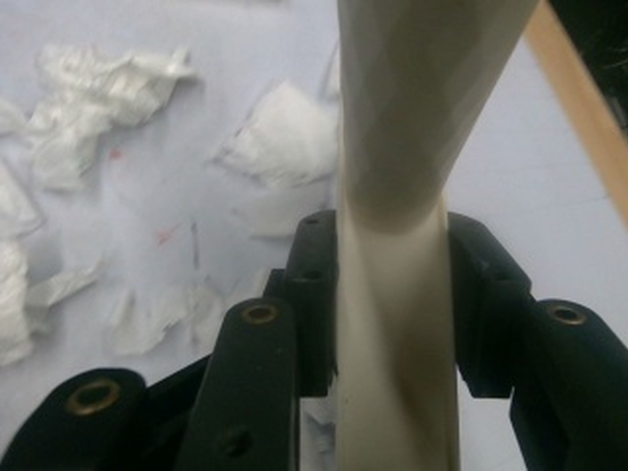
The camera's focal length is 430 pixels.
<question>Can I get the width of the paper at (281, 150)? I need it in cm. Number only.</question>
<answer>4.8</answer>
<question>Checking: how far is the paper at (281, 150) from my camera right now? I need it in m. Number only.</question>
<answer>0.220</answer>
